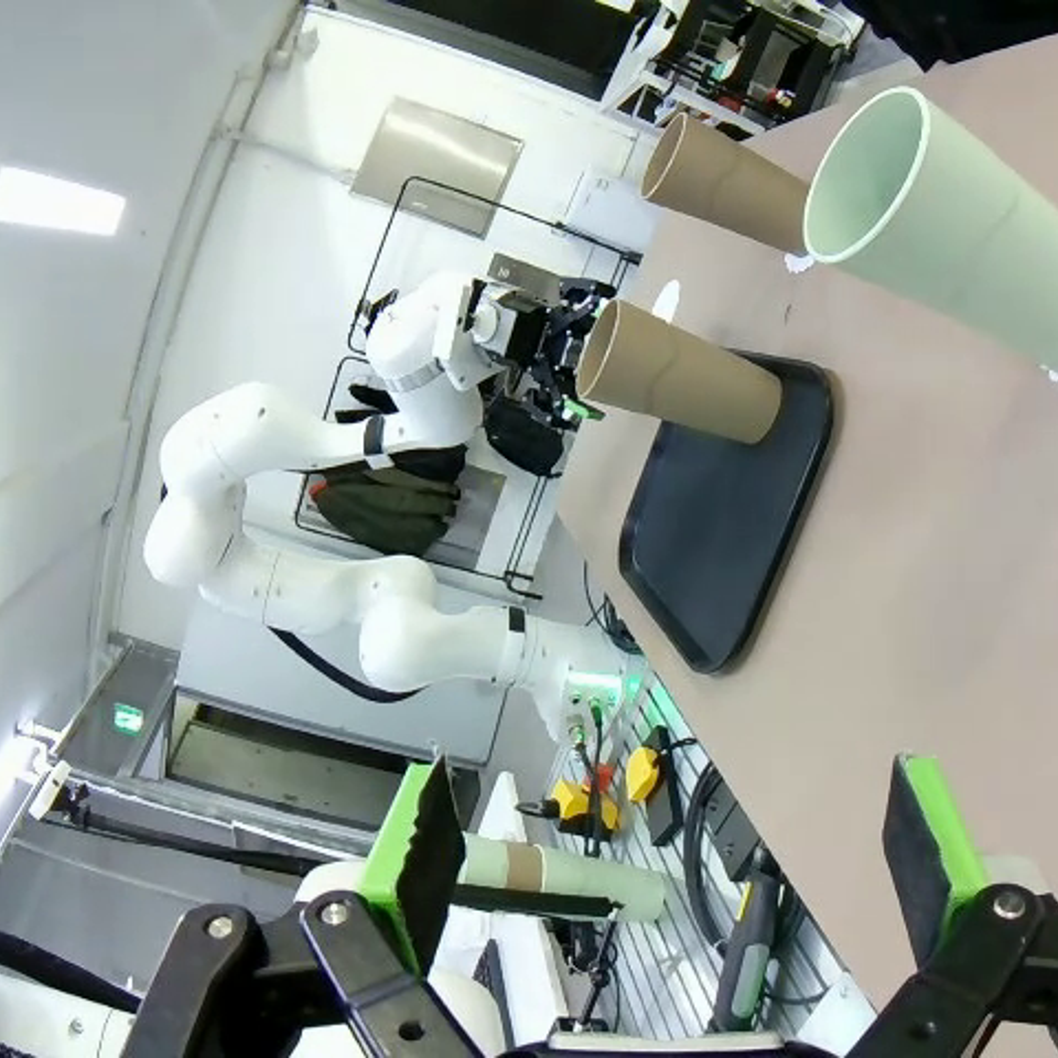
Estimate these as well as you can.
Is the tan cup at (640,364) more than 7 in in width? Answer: No.
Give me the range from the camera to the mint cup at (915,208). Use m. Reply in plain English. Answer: The mint cup at (915,208) has a depth from the camera of 0.274 m.
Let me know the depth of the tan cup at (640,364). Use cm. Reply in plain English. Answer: Along the camera's viewing axis, the tan cup at (640,364) is 60.3 cm out.
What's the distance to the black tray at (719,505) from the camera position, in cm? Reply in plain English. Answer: From the viewpoint of this photo, the black tray at (719,505) is 71.5 cm away.
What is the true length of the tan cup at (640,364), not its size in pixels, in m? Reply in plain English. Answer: Taking its longest dimension, the tan cup at (640,364) measures about 0.167 m.
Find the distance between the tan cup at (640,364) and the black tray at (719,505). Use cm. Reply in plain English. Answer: Measured point to point, the tan cup at (640,364) and the black tray at (719,505) are 16.7 cm apart.
